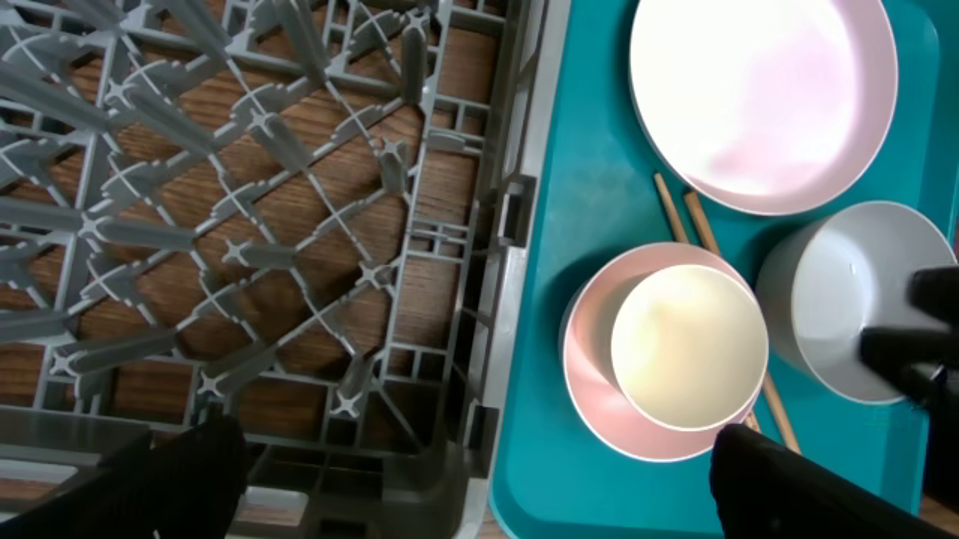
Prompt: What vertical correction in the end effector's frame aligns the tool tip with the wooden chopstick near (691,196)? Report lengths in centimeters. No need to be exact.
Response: down by 2 centimeters

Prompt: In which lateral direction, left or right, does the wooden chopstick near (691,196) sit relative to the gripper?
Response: right

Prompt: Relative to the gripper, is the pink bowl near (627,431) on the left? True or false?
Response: false

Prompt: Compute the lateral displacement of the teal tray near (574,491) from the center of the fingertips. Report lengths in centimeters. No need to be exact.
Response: right by 6 centimeters

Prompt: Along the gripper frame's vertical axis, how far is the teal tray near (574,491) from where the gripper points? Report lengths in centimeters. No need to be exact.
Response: down by 19 centimeters

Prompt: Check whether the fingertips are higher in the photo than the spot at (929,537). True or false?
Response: true

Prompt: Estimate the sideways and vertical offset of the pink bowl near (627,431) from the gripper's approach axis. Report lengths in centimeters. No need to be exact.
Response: right by 8 centimeters, then down by 13 centimeters

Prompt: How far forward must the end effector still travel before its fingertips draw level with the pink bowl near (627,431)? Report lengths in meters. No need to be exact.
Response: 0.14 meters

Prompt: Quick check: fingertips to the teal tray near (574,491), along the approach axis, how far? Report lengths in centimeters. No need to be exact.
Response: 14 centimeters

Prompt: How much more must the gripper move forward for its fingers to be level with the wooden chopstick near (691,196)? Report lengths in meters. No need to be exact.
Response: 0.23 meters

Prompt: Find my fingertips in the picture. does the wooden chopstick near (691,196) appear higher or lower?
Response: higher

